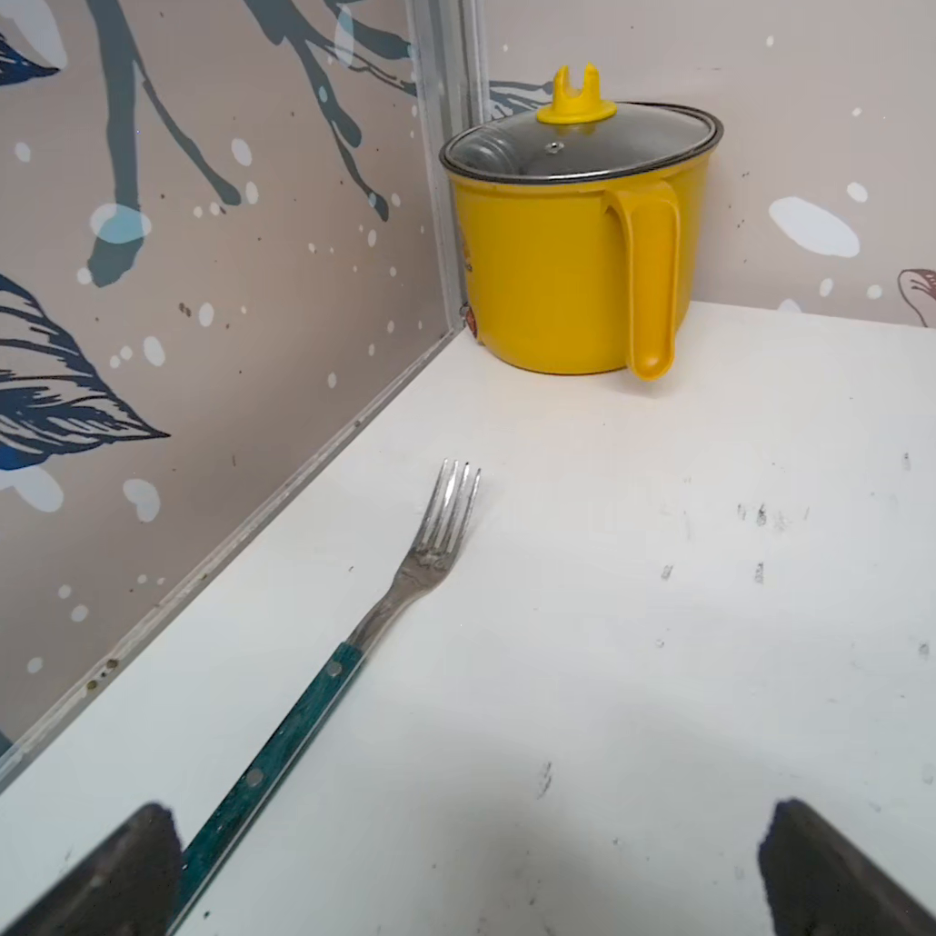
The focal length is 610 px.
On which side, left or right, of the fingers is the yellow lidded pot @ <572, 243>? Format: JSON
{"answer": "right"}
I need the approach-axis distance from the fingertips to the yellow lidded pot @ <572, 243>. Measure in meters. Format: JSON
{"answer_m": 0.297}
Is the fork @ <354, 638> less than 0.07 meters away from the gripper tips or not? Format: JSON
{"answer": false}
